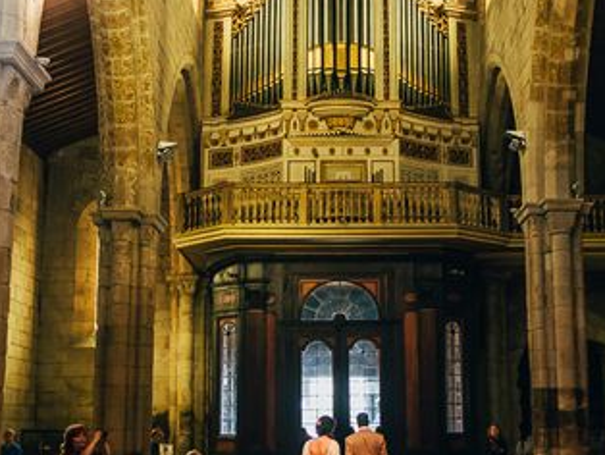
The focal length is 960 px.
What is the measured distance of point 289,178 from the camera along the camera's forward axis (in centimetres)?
1852

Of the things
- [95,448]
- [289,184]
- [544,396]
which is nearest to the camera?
[95,448]

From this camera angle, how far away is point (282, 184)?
57.3 ft

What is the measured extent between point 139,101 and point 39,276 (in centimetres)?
756

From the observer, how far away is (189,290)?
2046 cm

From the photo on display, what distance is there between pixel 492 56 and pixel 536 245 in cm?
545

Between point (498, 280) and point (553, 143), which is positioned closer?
point (553, 143)

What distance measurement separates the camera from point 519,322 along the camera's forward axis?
20.3m

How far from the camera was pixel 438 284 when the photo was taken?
18.0m

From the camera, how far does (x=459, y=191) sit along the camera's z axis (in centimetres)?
1748

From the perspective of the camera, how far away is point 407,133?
18848mm

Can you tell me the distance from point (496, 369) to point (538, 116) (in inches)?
275

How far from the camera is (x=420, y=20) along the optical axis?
19.9 meters

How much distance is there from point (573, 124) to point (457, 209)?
3.35 metres

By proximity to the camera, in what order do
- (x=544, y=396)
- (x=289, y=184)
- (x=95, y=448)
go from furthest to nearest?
(x=289, y=184), (x=544, y=396), (x=95, y=448)

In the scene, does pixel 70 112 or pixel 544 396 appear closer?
pixel 544 396

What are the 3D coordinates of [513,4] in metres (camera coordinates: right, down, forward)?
(3.60, -3.79, 16.30)

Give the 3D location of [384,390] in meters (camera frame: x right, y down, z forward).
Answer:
(1.55, 3.08, 17.96)

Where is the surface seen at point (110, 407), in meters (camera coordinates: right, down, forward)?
(-2.83, 2.66, 14.22)

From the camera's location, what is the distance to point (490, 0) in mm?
18976

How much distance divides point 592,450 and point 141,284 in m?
10.9

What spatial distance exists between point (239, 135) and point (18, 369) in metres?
6.45

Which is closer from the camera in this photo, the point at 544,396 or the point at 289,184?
the point at 544,396
